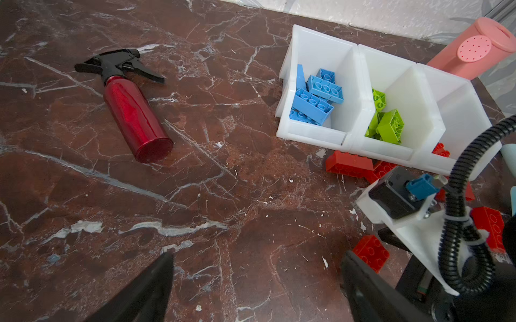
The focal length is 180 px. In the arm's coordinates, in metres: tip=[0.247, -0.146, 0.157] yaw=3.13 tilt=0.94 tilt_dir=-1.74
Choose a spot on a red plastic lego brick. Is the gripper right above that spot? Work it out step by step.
Red plastic lego brick: at (369, 249)
Spot straight below the gripper: (230, 259)
Offset right in the picture: about 0.184 m
Offset up in the picture: about 0.009 m
Picture right, in the arm's axes = (cos(yaw), sin(yaw)) = (cos(3.13), sin(3.13)) = (-1.000, 0.012)
Picture up, in the arm's axes = (-sin(yaw), cos(yaw)) = (-0.012, -1.000)
Move = offset right * picture right + offset up * picture up = 0.184 * (-1.000, 0.012) + 0.009 * (-0.012, -1.000) = (-0.184, -0.007) m
New position = tip + move = (0.247, -0.146) + (-0.184, -0.007) = (0.063, -0.153) m
Distance to move = sqrt((-0.184)^2 + (-0.007)^2) = 0.184 m
Lined up (within 0.02 m)? 0.184 >= 0.02, so no
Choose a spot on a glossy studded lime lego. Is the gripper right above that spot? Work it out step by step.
Glossy studded lime lego: at (389, 129)
Spot straight below the gripper: (230, 259)
Offset right in the picture: about 0.236 m
Offset up in the picture: about 0.171 m
Picture right, in the arm's axes = (cos(yaw), sin(yaw)) = (cos(3.13), sin(3.13)) = (-1.000, 0.012)
Picture up, in the arm's axes = (-sin(yaw), cos(yaw)) = (-0.012, -1.000)
Move = offset right * picture right + offset up * picture up = 0.236 * (-1.000, 0.012) + 0.171 * (-0.012, -1.000) = (-0.238, -0.168) m
New position = tip + move = (0.247, -0.146) + (-0.238, -0.168) = (0.009, -0.314) m
Distance to move = sqrt((-0.238)^2 + (-0.168)^2) = 0.291 m
Lined up (within 0.02 m)? 0.291 >= 0.02, so no
